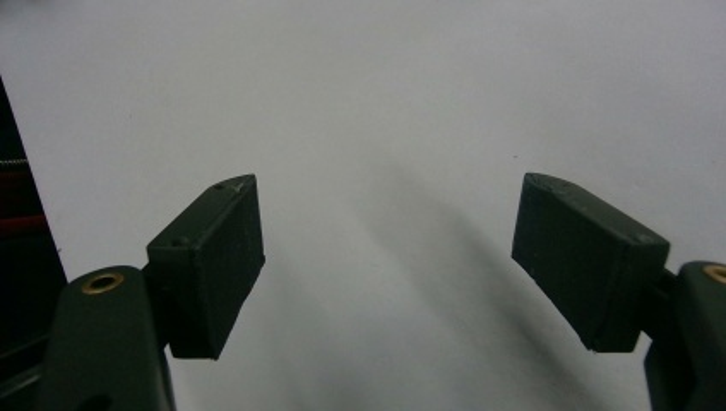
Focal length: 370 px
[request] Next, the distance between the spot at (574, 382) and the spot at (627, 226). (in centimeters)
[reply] about 6.4 cm
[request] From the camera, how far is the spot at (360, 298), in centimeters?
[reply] about 13.7 cm
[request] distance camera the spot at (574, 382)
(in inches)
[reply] about 4.3 in
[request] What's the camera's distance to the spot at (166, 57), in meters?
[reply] about 0.224 m
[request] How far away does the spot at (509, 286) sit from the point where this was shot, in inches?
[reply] about 4.9 in
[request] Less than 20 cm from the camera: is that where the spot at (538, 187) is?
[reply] yes
